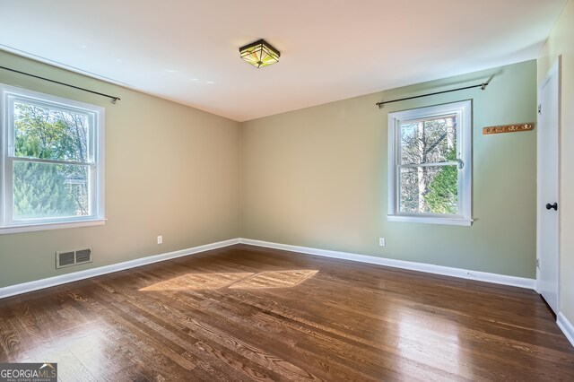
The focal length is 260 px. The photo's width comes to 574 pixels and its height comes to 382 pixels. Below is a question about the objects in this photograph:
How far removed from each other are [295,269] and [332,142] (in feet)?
7.08

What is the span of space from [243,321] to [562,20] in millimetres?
3712

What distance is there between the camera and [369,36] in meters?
2.50

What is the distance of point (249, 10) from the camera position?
2.12 meters

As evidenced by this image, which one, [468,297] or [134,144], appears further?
[134,144]

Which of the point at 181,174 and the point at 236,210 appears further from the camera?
the point at 236,210

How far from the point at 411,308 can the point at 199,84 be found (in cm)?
373

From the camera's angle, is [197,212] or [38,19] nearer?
[38,19]

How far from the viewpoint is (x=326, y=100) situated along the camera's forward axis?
4.34 m

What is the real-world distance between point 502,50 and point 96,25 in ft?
13.2

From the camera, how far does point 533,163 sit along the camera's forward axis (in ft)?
9.62

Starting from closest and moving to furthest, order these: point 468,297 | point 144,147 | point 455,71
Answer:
point 468,297
point 455,71
point 144,147

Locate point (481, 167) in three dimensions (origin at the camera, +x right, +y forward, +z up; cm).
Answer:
(240, 321, 29)

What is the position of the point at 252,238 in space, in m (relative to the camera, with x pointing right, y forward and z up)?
(-0.72, 5.40, -0.98)

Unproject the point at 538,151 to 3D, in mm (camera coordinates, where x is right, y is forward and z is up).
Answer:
(2771, 2857, 440)

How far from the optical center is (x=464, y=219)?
3293mm

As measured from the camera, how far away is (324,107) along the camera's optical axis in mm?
4465

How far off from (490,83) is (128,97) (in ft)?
15.8

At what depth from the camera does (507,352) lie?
1.80 meters

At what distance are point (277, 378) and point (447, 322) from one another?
62.4 inches

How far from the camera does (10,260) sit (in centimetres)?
276

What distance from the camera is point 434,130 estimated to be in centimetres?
359

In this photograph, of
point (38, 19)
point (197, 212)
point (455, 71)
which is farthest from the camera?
point (197, 212)
